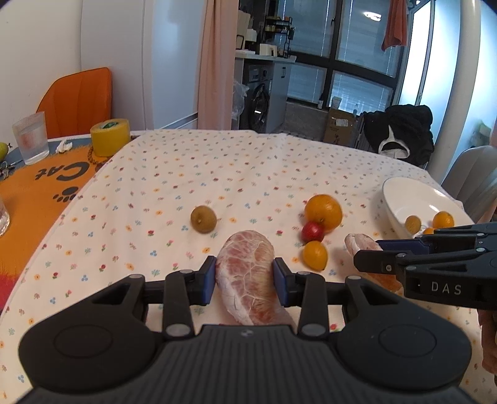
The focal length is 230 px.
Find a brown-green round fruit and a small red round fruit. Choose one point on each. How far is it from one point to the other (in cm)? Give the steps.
Brown-green round fruit: pixel (202, 218), depth ≈ 22.8 cm
Small red round fruit: pixel (313, 232), depth ≈ 22.7 cm
Gap across the image ≈ 11.2 cm
Depth gap = 22.8 - 22.7 = 0.1 cm
Straight-line distance = √(gap across the image² + depth gap²) = √(11.2² + 0.1²) = 11.2 cm
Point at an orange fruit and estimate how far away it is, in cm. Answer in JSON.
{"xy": [323, 209], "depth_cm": 23.6}
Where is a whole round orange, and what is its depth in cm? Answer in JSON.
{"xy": [442, 220], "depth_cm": 24.7}
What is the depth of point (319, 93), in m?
2.441
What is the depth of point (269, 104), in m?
2.042
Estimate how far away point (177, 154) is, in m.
0.376
